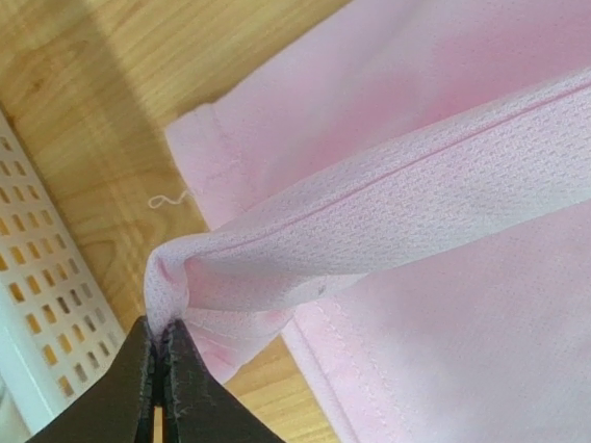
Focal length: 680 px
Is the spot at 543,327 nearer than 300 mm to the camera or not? Yes.
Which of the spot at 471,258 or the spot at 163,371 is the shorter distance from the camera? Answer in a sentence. The spot at 163,371 is closer to the camera.
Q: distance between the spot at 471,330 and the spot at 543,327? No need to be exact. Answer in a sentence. It comes to 21 mm.
